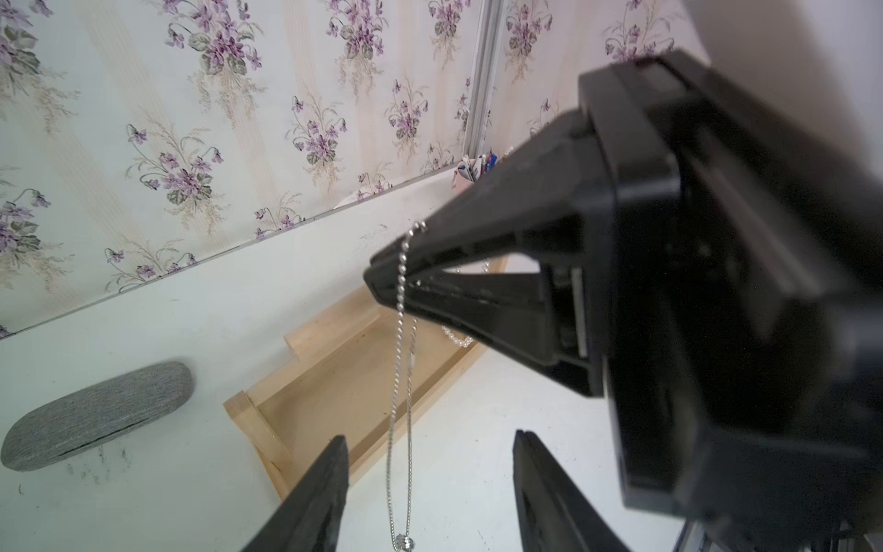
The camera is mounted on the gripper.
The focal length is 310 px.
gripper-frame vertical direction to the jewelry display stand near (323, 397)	down
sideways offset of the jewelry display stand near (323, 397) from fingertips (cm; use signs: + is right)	-14.6
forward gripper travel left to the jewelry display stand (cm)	22.7
